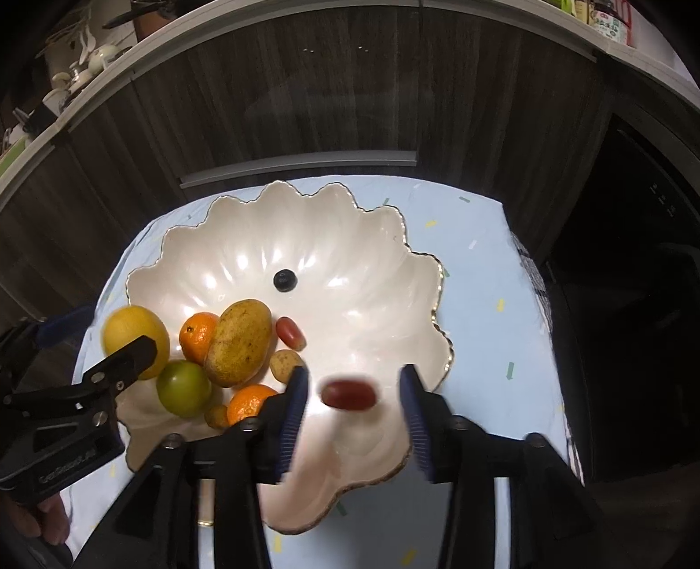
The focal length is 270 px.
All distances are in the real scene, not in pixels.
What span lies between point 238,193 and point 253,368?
0.290 metres

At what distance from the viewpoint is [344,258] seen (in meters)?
0.242

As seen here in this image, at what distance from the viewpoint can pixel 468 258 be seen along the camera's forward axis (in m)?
0.256

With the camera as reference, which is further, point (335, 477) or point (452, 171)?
point (452, 171)

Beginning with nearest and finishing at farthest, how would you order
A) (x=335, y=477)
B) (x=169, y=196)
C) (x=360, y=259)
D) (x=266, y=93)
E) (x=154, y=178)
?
1. (x=335, y=477)
2. (x=360, y=259)
3. (x=266, y=93)
4. (x=154, y=178)
5. (x=169, y=196)

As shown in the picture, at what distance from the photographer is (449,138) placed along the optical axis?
45.5cm

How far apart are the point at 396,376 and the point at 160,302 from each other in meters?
0.230

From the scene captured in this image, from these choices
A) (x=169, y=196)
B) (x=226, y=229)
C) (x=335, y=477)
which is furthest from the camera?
(x=169, y=196)

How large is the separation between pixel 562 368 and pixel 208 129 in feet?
3.339

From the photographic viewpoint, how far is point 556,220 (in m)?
0.527

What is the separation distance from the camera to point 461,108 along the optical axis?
396mm

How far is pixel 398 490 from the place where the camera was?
0.148m

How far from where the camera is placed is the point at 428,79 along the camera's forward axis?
0.361 metres

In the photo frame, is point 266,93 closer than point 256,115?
Yes

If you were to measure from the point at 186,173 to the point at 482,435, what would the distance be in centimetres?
73.6

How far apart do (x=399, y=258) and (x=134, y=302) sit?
249mm

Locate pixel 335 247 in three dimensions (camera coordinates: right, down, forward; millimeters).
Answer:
(-14, -34, 246)

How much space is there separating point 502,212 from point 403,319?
0.203m

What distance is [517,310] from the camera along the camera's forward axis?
0.213 m

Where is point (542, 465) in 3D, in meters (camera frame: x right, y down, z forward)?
(0.049, 0.045, 0.044)

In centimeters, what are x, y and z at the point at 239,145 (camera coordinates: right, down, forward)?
(-23.9, -30.5, 49.7)

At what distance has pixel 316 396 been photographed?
193 mm
